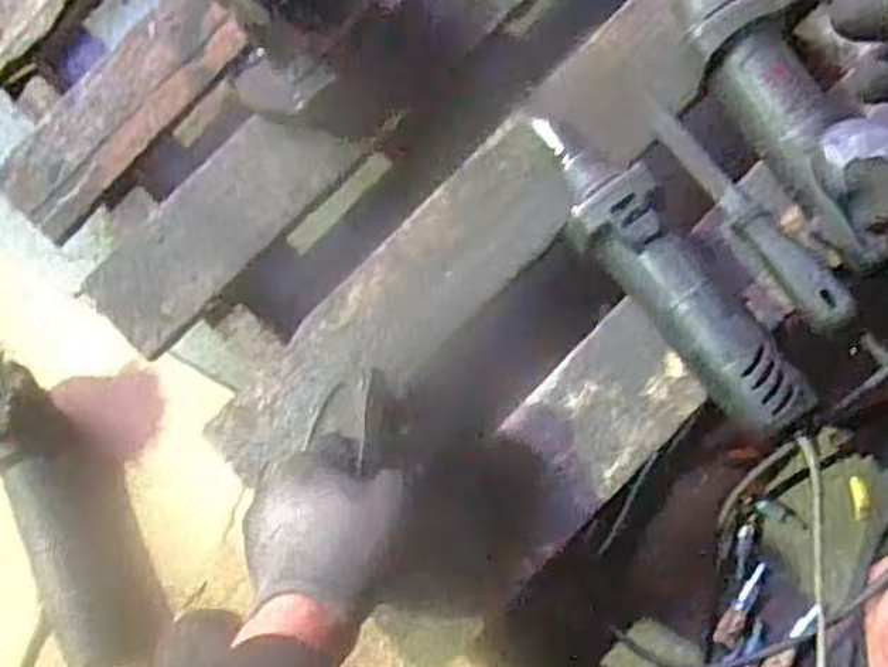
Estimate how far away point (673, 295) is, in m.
0.554
